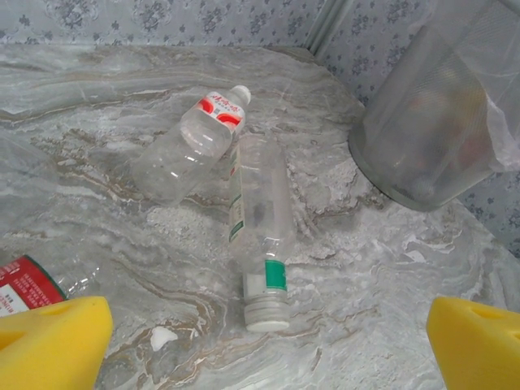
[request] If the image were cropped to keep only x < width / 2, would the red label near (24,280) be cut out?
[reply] no
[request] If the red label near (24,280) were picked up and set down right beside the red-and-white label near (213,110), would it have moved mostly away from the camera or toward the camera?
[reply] away from the camera
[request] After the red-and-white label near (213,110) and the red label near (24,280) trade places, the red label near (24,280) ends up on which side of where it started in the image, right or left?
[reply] right
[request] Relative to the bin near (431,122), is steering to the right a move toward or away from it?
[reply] toward
